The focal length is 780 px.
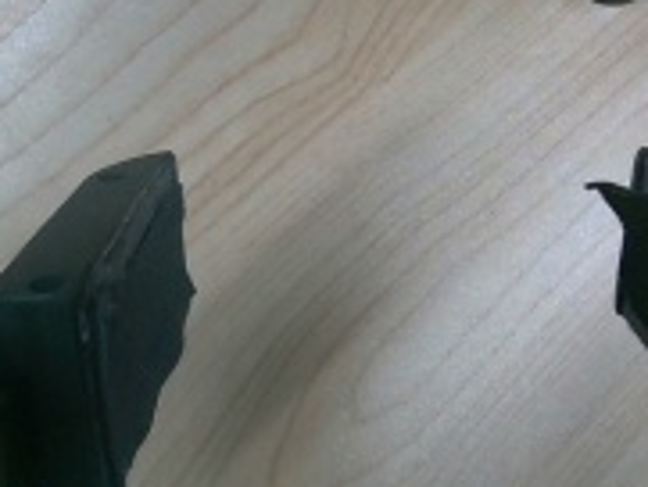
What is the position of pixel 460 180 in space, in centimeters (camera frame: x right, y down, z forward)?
(2.8, -1.3, 16.1)

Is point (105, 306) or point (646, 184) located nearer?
point (105, 306)

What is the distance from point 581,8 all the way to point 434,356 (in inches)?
3.26

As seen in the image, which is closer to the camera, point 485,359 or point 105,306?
point 105,306

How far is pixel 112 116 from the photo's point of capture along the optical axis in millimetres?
153

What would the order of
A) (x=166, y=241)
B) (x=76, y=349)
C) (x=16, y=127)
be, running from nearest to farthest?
1. (x=76, y=349)
2. (x=166, y=241)
3. (x=16, y=127)

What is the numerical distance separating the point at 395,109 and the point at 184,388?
0.070 meters

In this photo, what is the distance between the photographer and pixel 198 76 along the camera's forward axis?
0.156 m

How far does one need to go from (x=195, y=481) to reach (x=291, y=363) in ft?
0.094

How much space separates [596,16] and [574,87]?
0.69 inches

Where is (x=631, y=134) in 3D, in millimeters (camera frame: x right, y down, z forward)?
(68, -24, 167)

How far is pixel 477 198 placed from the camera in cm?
16.1

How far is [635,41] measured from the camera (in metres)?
0.169

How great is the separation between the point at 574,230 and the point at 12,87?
0.117 meters

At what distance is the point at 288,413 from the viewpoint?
0.501ft

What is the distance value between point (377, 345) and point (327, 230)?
0.082 feet

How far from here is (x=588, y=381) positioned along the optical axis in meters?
0.161

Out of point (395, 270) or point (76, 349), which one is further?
point (395, 270)

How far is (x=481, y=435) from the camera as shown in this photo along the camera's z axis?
0.517 ft

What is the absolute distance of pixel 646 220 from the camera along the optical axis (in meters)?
0.097

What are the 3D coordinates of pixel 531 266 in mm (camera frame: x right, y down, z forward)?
(44, 5, 162)

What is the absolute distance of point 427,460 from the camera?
0.511 feet

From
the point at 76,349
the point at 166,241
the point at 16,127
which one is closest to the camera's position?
the point at 76,349
